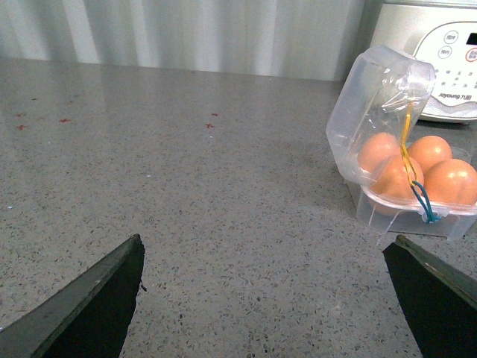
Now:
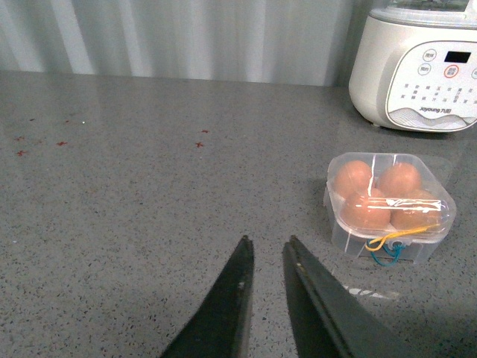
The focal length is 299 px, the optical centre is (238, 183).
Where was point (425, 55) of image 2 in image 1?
[446, 37]
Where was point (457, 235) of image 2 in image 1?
out of view
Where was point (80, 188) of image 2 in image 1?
[83, 160]
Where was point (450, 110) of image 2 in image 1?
[470, 97]
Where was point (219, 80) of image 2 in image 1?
[227, 72]
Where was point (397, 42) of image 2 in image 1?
[416, 25]
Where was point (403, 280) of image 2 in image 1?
[438, 256]
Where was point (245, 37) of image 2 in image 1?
[255, 29]
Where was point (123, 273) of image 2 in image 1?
hidden
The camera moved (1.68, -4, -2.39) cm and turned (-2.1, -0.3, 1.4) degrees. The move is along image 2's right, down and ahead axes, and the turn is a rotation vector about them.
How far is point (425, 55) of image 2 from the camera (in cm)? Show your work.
In image 1: (446, 37)
Lens distortion: small
With the camera's turn undone = (446, 37) rotated by (2.1, 0.3, -1.4) degrees = (449, 17)
Disparity in y = 17 − 55 = -38 px
Pixels from centre = 17 − 183 = -166 px
Depth = (focal length × move down − pixels from centre × move ahead) ÷ disparity = (299 × (-4) − (-166) × (-2.39)) ÷ (-38) = (-1196 − 396.74) ÷ (-38) = -1592.74 ÷ (-38) = 41.9 cm
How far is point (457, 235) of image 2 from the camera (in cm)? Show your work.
In image 1: out of view, so can't triangulate
Depth ≈ 31.3 cm
